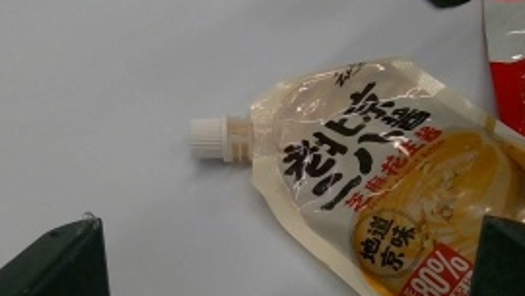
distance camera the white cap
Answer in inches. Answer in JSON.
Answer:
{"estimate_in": 7.0}
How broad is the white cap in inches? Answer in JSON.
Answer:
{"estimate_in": 0.6}
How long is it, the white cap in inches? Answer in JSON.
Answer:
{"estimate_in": 1.0}
